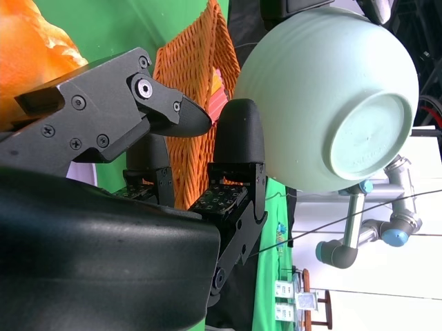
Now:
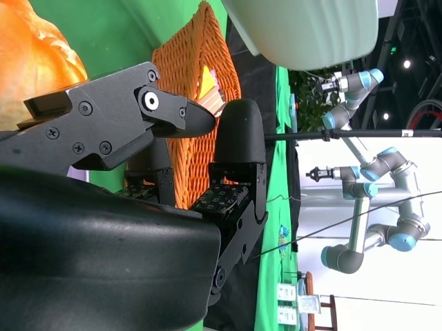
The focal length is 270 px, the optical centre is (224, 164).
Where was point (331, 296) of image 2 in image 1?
[327, 292]
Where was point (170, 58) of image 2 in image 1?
[176, 59]
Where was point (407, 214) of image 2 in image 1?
[400, 209]
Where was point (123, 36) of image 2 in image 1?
[128, 35]
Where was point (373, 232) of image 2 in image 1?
[367, 227]
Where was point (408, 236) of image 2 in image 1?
[401, 231]
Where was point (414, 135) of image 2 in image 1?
[412, 134]
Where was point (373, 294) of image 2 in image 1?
[364, 288]
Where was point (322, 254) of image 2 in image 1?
[317, 249]
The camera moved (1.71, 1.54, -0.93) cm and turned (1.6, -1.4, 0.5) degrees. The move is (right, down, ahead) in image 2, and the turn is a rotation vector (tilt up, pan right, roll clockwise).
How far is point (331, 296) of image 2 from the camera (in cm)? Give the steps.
In image 1: (327, 292)
Lens distortion: small
Without the rotation = (327, 292) rotated by (-1.6, 1.4, -0.5) degrees = (337, 302)
Parallax in x = 337 − 331 = 6 px, too small to triangulate
Estimated depth ≈ 99.2 cm
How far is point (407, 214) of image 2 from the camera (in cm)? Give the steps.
In image 1: (400, 209)
Lens distortion: small
Without the rotation = (400, 209) rotated by (-1.6, 1.4, -0.5) degrees = (411, 216)
Parallax in x = 411 − 407 = 4 px, too small to triangulate
Estimated depth ≈ 153.5 cm
